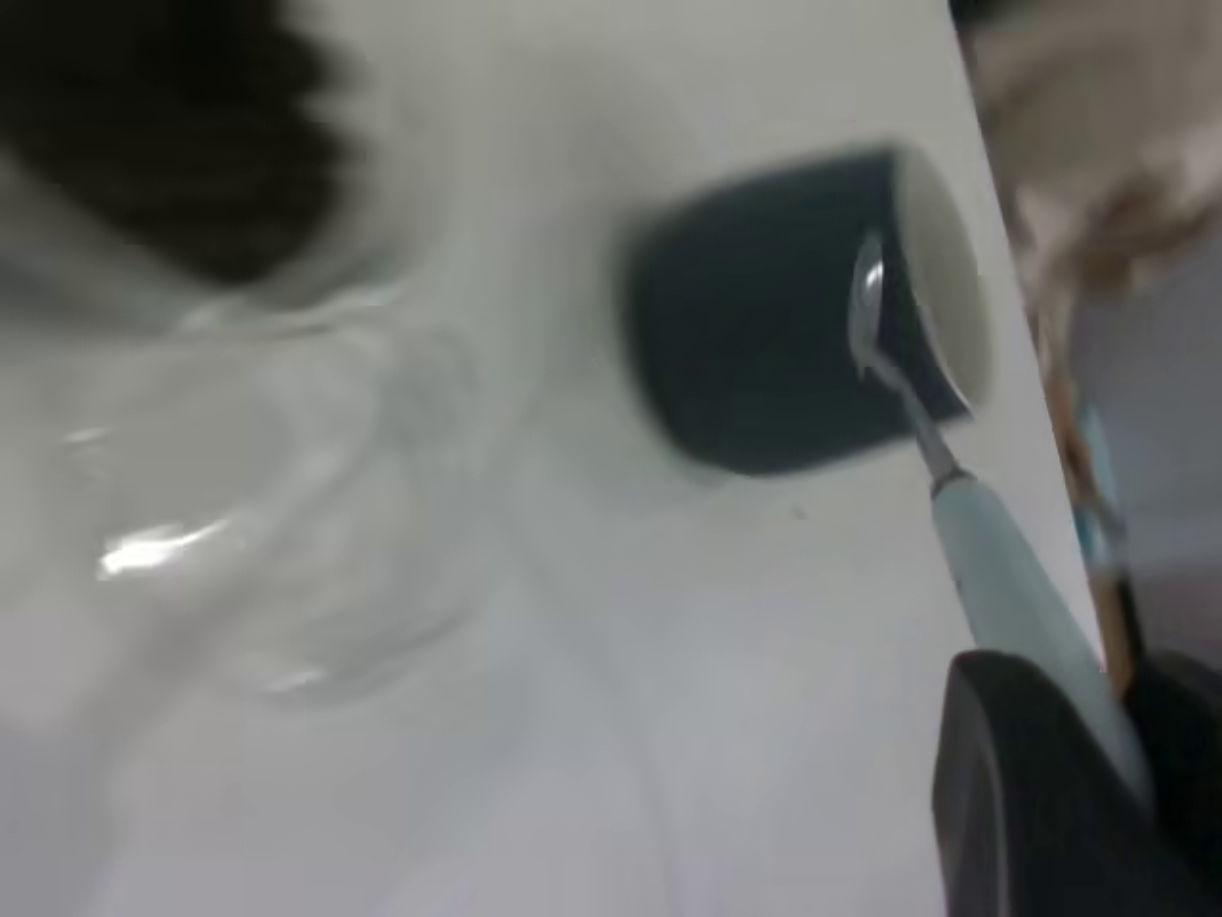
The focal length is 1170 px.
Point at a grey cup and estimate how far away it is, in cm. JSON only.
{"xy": [764, 335], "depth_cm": 32.9}
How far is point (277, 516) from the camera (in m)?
0.226
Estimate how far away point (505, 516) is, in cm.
28.6
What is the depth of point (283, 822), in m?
0.215
